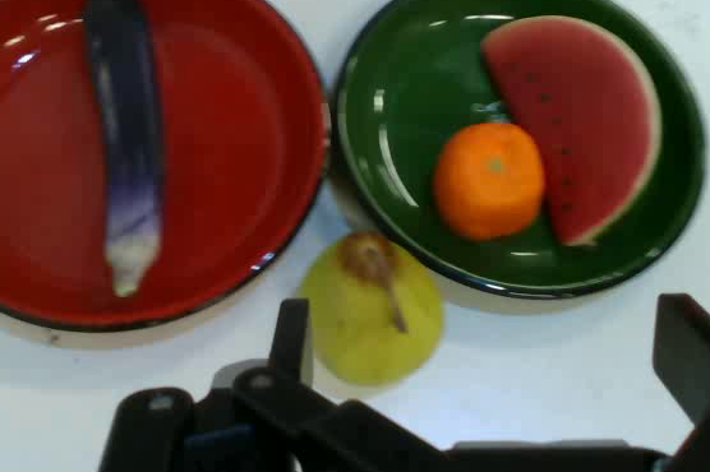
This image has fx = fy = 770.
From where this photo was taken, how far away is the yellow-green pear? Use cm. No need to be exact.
Around 37 cm.
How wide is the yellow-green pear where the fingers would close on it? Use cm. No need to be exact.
Around 7 cm across.
